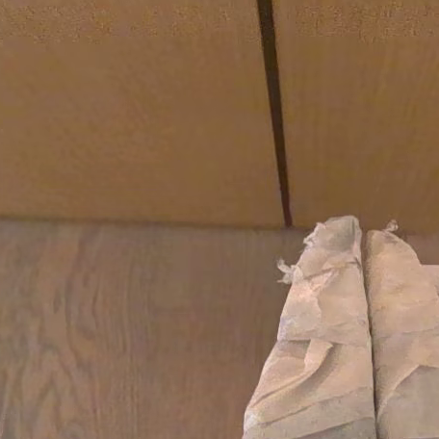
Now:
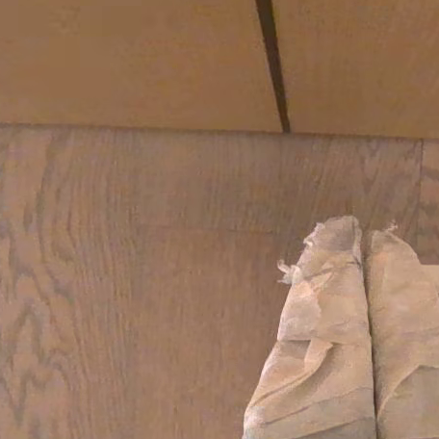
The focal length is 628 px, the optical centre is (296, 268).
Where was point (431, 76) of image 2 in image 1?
[406, 166]
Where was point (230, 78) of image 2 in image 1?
[244, 169]
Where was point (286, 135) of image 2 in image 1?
[288, 228]
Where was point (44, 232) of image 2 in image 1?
[71, 312]
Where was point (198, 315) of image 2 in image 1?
[206, 388]
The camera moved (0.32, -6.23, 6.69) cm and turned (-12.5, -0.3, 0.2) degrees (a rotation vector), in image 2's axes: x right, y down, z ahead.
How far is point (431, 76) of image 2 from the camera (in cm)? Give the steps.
Same point in image 1: (406, 166)
Lens distortion: small
With the camera's turn undone = (406, 166) rotated by (12.5, 0.3, -0.2) degrees = (416, 17)
Disparity in y = 17 - 76 = -59 px
Pixels from centre = 17 - 268 = -251 px
Depth = (focal length * move down - pixels from centre * move ahead) / disparity = (628 * (-6.23) - (-251) * 6.69) / (-59) = (-3912.44 - (-1679.19)) / (-59) = -2233.25 / (-59) = 37.9 cm
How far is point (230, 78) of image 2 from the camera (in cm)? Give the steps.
Same point in image 1: (244, 169)
Lens distortion: small
With the camera's turn undone = (244, 169) rotated by (12.5, 0.3, -0.2) degrees = (244, 21)
Disparity in y = 21 - 78 = -57 px
Pixels from centre = 21 - 268 = -247 px
Depth = (focal length * move down - pixels from centre * move ahead) / disparity = (628 * (-6.23) - (-247) * 6.69) / (-57) = (-3912.44 - (-1652.43)) / (-57) = -2260.01 / (-57) = 39.6 cm
